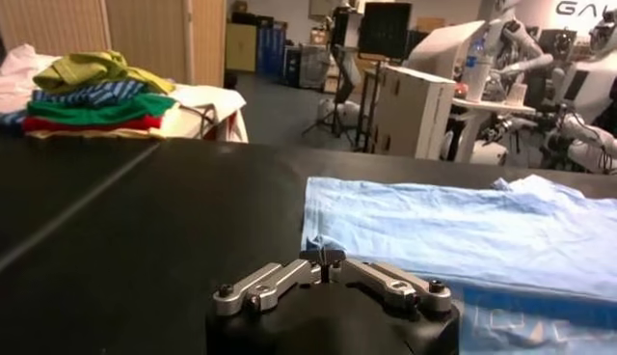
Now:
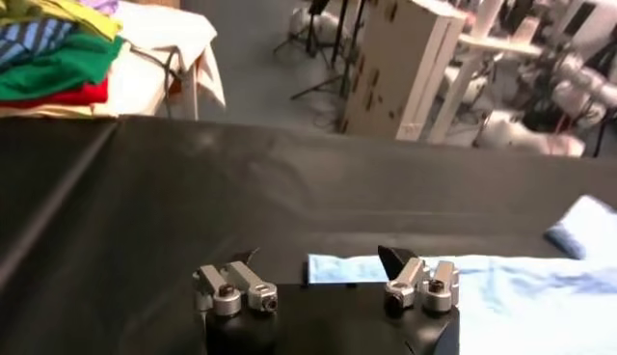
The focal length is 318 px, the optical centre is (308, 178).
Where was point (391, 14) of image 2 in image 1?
[396, 89]
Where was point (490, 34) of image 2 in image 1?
[484, 98]
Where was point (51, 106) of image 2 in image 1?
[123, 129]
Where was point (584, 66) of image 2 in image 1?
[590, 124]
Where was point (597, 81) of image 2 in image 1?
[605, 135]
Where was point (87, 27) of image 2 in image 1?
[153, 86]
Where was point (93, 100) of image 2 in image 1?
[151, 125]
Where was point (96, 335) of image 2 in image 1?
[136, 229]
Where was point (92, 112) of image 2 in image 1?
[148, 132]
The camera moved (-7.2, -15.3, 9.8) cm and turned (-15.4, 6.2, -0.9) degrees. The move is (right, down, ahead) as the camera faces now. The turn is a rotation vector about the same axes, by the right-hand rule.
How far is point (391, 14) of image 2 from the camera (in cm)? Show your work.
Match in image 1: (396, 89)
Lens distortion: small
Without the rotation = (396, 89) rotated by (15.4, -6.2, 0.9) degrees = (370, -8)
Parallax in y = -8 − 14 = -22 px
Pixels from centre = -8 − 178 = -186 px
Depth = (focal length × move down − pixels from centre × move ahead) ÷ parallax = (318 × (-15.3) − (-186) × 9.8) ÷ (-22) = (-4865.4 − (-1822.8)) ÷ (-22) = -3042.6 ÷ (-22) = 138.3 cm
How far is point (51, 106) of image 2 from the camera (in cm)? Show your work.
Match in image 1: (123, 129)
Lens distortion: small
Without the rotation = (123, 129) rotated by (15.4, -6.2, 0.9) degrees = (56, 24)
Parallax in y = 24 − 106 = -82 px
Pixels from centre = 24 − 178 = -154 px
Depth = (focal length × move down − pixels from centre × move ahead) ÷ parallax = (318 × (-15.3) − (-154) × 9.8) ÷ (-82) = (-4865.4 − (-1509.2)) ÷ (-82) = -3356.2 ÷ (-82) = 40.9 cm
